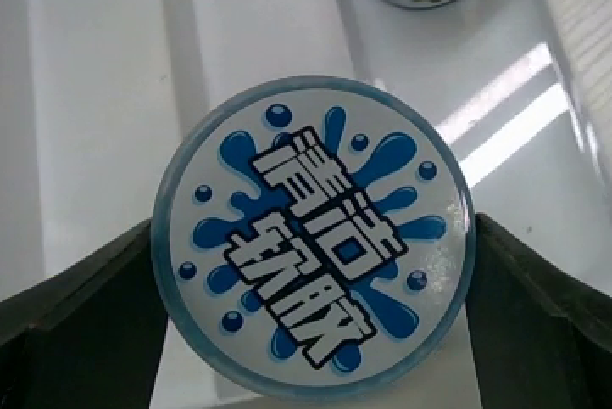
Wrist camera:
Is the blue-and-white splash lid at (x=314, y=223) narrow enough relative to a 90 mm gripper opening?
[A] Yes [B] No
[A] Yes
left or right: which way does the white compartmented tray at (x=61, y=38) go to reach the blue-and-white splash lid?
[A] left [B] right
[B] right
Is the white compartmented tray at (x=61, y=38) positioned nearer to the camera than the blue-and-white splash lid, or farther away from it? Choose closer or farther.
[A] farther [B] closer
[A] farther
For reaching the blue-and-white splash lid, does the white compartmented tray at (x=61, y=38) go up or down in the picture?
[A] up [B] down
[B] down
